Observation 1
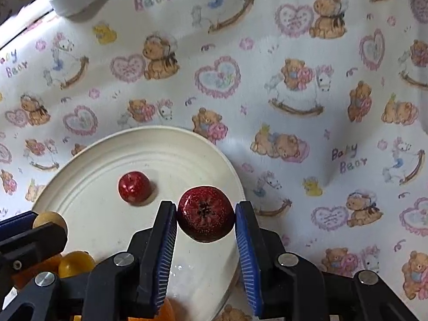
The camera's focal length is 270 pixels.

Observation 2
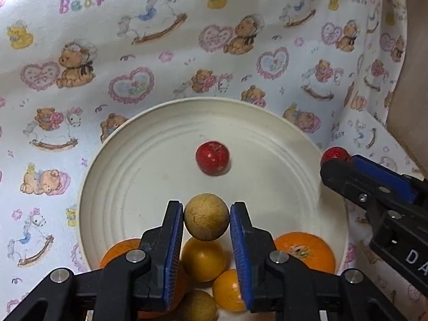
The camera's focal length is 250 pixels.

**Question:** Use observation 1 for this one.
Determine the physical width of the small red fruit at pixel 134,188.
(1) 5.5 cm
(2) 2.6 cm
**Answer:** 2

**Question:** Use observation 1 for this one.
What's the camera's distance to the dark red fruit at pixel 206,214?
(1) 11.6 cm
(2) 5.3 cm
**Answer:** 1

